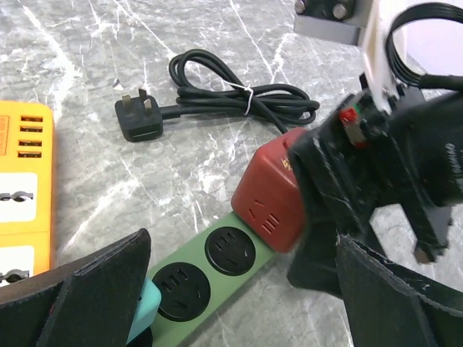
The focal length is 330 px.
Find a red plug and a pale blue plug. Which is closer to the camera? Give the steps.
Red plug: at (266, 200), depth ≈ 20.8 cm
Pale blue plug: at (150, 296), depth ≈ 14.6 cm
Compare the depths: 14.6 < 20.8
Answer: pale blue plug
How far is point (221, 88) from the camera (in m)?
0.368
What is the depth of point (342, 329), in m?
0.261
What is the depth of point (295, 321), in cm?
25.0
